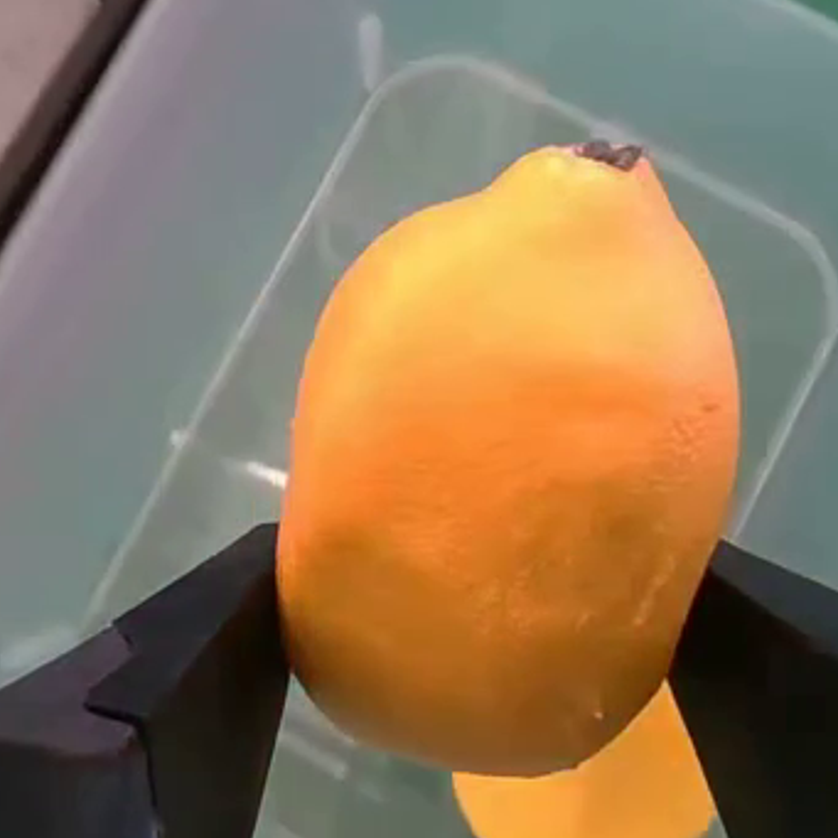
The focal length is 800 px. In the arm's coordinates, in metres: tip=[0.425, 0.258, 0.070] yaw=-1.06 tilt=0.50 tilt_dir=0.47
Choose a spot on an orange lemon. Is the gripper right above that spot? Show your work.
Orange lemon: at (505, 453)
Spot straight below the gripper: (473, 575)
Gap right in the image ≈ -0.001 m
Gap up in the image ≈ 0.013 m
Image right, in the arm's axes = (cos(yaw), sin(yaw)) = (cos(-1.06), sin(-1.06)) = (0.489, -0.872)
Image up, in the arm's axes = (-sin(yaw), cos(yaw)) = (0.872, 0.489)
Move = gap right · image right + gap up · image up = -0.001 · (0.489, -0.872) + 0.013 · (0.872, 0.489) = (0.011, 0.007) m
New position = tip + move = (0.425, 0.258) + (0.011, 0.007) = (0.436, 0.265) m
Distance to move = √(0.011² + 0.007²) = 0.013 m
Lined up (within 0.02 m)? 0.013 < 0.02, so yes
